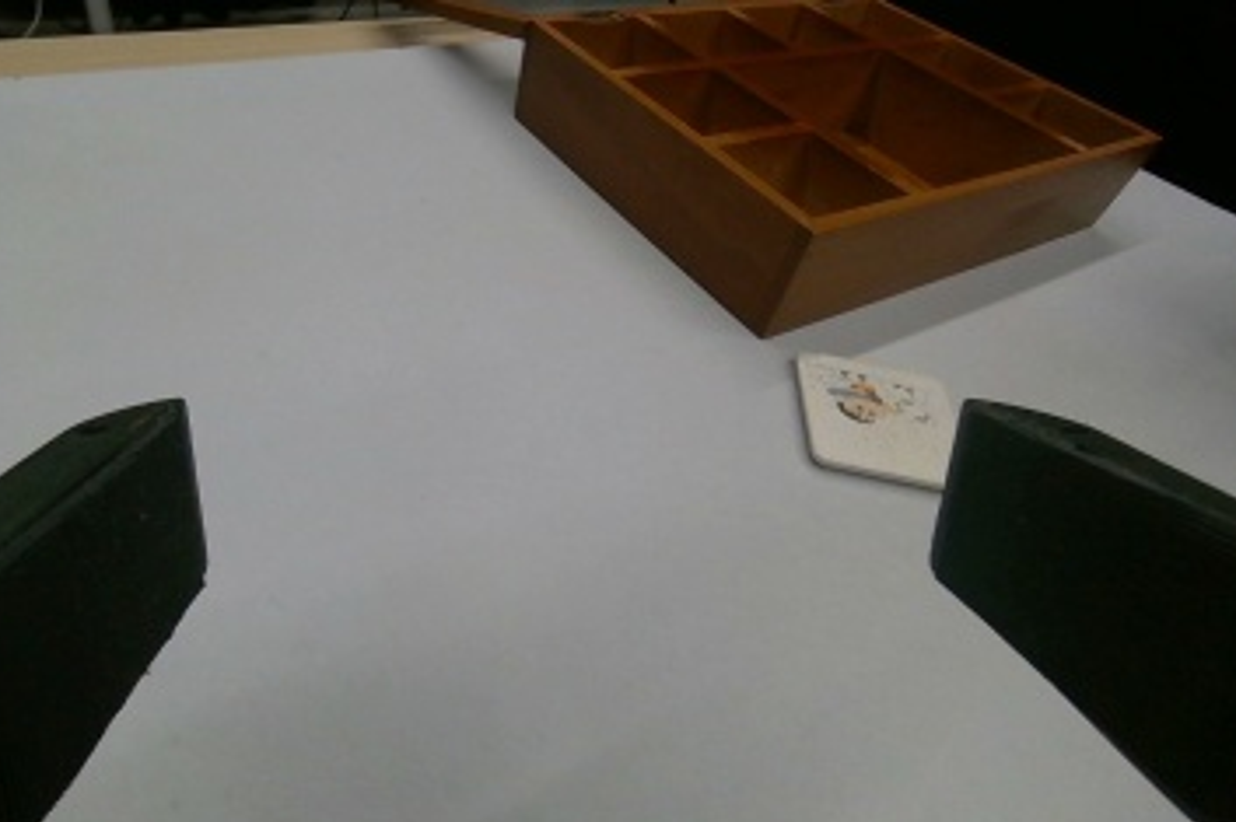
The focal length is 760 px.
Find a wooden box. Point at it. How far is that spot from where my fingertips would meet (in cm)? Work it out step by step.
Where the fingertips would meet: pixel (586, 433), depth: about 11.2 cm
Wooden box: pixel (831, 152), depth: about 31.9 cm
Forward = object depth - fingertip depth = 31.9 - 11.2 = 20.7 cm
Right of the fingertips: about 12.2 cm
Down from the fingertips: about -11.5 cm
Distance = sqrt(forward^2 + right^2 + down^2) = sqrt(20.7^2 + 12.2^2 + (-11.5)^2) = 26.6 cm
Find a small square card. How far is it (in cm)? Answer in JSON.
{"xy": [880, 421], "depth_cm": 26.8}
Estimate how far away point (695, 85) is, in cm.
36.0
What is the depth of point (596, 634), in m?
0.201
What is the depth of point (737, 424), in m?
0.264
